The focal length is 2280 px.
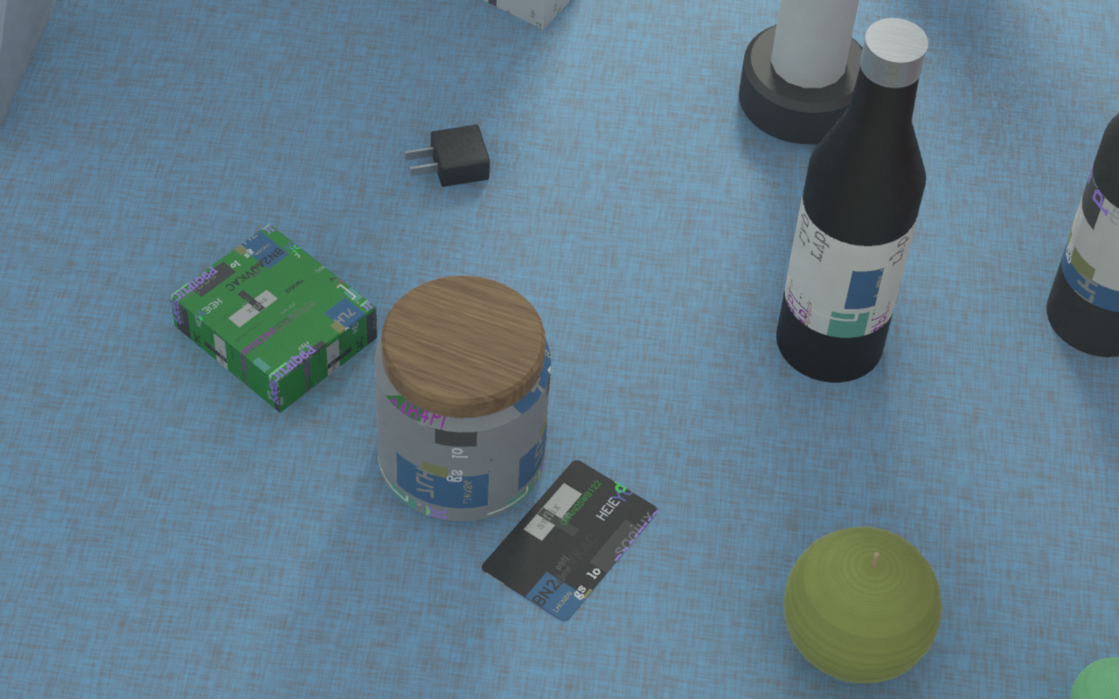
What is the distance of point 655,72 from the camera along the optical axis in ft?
4.564

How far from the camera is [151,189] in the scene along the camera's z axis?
4.314ft

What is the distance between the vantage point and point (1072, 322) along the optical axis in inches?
49.67

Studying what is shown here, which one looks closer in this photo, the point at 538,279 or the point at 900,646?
the point at 900,646

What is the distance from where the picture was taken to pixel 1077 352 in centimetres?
127.1

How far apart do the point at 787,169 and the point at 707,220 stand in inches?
2.52

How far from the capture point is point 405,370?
111.2 centimetres

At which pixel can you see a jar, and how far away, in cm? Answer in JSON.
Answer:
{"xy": [462, 397], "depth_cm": 110.3}

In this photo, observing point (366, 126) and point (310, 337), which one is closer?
point (310, 337)

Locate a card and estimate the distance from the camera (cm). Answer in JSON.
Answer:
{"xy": [569, 540], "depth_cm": 117.8}

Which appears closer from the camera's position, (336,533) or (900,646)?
(900,646)

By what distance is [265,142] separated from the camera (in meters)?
1.341

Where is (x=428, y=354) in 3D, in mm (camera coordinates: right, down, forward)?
(-64, 2, 1118)

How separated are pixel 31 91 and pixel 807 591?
57.3 centimetres

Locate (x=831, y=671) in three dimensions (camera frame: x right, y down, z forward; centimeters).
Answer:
(13.2, 15.6, 110.6)

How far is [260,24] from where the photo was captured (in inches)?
55.16

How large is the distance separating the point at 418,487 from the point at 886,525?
24.6cm

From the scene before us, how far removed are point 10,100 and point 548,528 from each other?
43.2cm

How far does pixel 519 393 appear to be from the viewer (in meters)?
1.115
